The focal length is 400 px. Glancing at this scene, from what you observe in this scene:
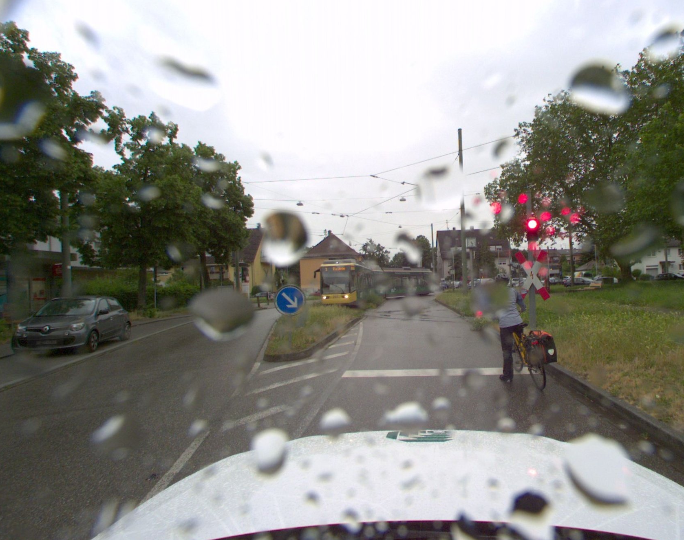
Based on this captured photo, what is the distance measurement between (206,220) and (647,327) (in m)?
23.9

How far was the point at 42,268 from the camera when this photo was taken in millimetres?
26052

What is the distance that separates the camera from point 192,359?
9.62m

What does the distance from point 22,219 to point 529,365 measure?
1878cm

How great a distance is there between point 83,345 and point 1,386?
11.7 feet

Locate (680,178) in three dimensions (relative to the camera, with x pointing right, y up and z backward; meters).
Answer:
(17.02, 4.61, -17.23)

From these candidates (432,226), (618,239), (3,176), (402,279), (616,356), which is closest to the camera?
(616,356)

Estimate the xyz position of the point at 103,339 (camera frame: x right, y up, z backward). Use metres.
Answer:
(-6.31, -1.90, -12.19)

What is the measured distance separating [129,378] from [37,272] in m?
21.9

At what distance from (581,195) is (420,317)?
2055 centimetres

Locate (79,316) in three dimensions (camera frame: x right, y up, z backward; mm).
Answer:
(-6887, -1269, -12219)

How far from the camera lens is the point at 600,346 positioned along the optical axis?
6221 millimetres

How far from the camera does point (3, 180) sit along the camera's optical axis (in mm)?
15223

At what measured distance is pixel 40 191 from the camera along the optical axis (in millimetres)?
16756

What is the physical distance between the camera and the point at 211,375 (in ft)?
26.2

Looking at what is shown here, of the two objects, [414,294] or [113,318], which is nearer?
[113,318]

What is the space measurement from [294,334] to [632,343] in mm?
7904

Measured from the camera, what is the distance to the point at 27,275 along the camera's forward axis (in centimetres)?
2527

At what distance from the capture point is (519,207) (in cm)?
3032

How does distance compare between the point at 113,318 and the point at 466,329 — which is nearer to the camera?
the point at 466,329

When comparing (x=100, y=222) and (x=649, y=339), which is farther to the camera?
(x=100, y=222)

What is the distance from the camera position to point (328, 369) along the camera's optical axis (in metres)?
8.98

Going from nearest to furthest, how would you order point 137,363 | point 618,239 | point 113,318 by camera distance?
point 137,363
point 113,318
point 618,239
